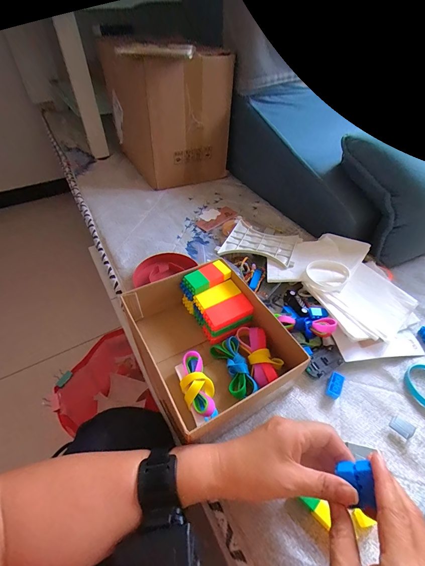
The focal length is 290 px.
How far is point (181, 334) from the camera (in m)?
0.360
